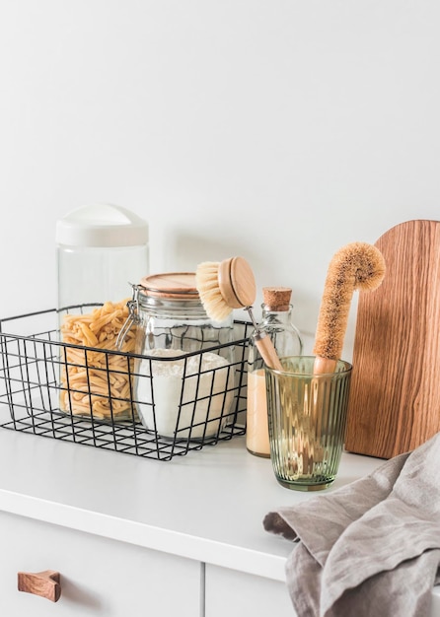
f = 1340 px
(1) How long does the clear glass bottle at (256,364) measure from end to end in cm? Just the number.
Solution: 17
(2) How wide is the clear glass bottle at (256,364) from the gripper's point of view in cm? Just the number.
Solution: 5
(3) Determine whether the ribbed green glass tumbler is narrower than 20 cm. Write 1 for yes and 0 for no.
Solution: 1
